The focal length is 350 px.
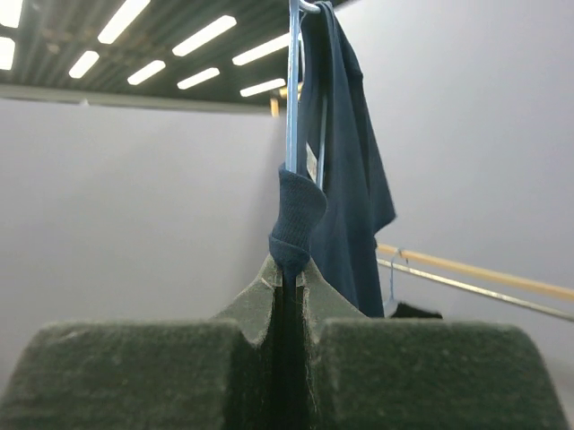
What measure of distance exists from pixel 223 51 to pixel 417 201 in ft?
11.03

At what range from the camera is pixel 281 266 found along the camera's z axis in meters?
0.12

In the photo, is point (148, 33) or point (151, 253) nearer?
point (151, 253)

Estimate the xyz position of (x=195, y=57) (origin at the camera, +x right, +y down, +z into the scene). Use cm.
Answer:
(-102.2, -170.8, 368.2)

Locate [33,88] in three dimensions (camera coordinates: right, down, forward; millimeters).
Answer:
(-2811, -1427, 3766)

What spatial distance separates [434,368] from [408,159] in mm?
916

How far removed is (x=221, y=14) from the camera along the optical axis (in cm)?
300.9

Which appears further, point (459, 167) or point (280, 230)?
point (459, 167)

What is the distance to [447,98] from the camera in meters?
0.79

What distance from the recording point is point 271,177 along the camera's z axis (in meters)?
1.05

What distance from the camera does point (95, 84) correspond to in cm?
386.9

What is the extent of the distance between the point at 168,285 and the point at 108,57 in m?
3.52

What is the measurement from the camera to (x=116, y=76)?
12.757ft

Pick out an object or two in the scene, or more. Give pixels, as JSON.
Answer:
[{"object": "blue hanger", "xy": [292, 80]}]

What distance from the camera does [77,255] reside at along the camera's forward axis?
0.76 meters

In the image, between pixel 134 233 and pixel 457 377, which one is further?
pixel 134 233

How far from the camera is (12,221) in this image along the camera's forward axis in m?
0.69

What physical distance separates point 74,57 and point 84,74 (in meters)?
0.34
